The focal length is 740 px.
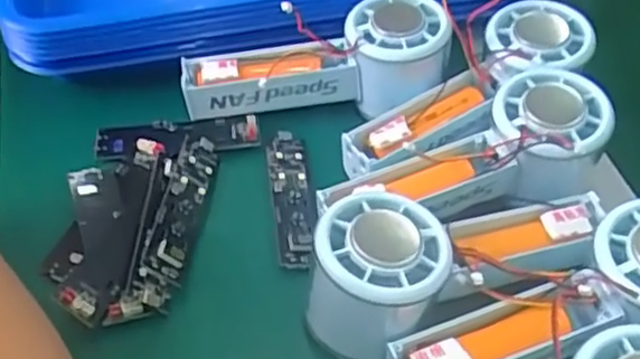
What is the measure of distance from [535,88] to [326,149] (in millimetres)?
123

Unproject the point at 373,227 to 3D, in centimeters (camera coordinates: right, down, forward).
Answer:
(2.2, 2.0, 31.5)

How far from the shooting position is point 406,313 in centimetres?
31.2

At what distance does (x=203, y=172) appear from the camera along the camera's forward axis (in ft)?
1.29

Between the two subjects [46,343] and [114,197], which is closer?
[46,343]

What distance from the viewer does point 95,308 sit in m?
0.33

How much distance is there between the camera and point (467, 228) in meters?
0.35

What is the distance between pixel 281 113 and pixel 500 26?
0.436 feet

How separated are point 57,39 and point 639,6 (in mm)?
499

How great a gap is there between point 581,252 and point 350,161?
0.402 ft

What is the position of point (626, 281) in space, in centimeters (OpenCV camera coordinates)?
(12.5, 4.1, 30.3)

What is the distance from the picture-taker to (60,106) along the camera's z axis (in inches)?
16.91

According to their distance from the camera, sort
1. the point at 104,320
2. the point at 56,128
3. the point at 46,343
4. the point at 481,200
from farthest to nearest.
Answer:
the point at 56,128, the point at 481,200, the point at 104,320, the point at 46,343

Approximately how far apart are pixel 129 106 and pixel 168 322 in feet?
0.46

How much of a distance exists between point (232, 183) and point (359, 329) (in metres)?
0.12

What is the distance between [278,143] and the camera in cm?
41.5

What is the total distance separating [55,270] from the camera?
358 mm

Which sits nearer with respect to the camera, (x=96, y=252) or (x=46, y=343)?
(x=46, y=343)

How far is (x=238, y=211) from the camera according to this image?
388mm

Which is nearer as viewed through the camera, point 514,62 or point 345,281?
point 345,281

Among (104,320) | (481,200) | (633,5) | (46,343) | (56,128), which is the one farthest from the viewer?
(633,5)

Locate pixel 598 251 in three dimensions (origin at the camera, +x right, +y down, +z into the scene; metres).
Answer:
(0.119, 0.031, 0.320)

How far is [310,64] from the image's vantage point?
41.8cm
